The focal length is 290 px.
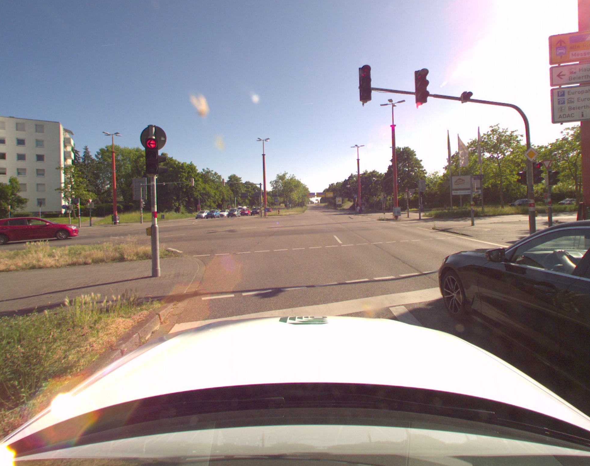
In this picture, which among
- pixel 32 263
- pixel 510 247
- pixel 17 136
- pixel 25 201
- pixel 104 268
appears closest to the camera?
pixel 510 247

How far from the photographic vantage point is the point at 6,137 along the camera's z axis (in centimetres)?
5266

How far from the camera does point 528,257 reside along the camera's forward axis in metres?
2.93

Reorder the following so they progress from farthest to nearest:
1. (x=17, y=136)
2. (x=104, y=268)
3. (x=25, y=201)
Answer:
(x=17, y=136), (x=25, y=201), (x=104, y=268)

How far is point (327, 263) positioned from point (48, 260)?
27.4 feet

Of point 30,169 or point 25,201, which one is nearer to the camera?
point 25,201

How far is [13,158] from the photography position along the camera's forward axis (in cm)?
5343

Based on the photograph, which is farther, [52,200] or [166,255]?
[52,200]

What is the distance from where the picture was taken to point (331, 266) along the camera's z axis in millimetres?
7713

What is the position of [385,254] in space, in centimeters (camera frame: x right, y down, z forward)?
(285, 64, 924)

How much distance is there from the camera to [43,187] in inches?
2200

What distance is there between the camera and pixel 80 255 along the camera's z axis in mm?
9801

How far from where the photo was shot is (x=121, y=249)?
33.8 ft

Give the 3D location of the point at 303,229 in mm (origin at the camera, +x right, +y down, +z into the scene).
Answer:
(615, -299, 20053)

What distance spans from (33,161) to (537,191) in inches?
4423

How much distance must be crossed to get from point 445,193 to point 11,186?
263 feet

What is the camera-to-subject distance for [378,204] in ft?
248

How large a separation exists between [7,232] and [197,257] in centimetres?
1416

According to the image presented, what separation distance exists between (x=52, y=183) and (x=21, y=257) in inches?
2409

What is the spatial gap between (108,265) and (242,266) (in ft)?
13.0

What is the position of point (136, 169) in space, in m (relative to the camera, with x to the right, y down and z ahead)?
(-42.14, -16.91, 77.67)

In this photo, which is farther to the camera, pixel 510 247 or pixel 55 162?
pixel 55 162

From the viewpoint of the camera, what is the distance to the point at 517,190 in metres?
70.4
